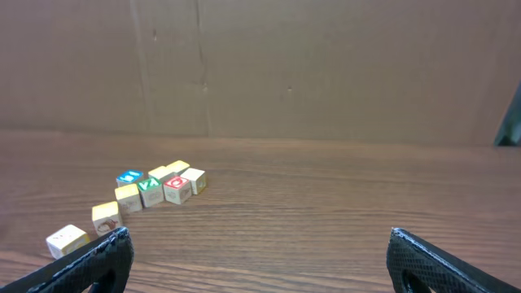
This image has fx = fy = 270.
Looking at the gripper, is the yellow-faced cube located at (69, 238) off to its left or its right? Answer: Should be left.
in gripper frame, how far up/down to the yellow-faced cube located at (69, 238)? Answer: Move the gripper 6.1 inches down.
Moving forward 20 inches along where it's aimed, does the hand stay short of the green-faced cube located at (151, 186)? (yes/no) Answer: No
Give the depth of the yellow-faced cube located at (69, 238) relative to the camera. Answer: Around 12.0 inches.
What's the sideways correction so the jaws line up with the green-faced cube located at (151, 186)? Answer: It's 6.5 inches to the left.
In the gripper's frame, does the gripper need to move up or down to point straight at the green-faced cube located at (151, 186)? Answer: The gripper should go down.
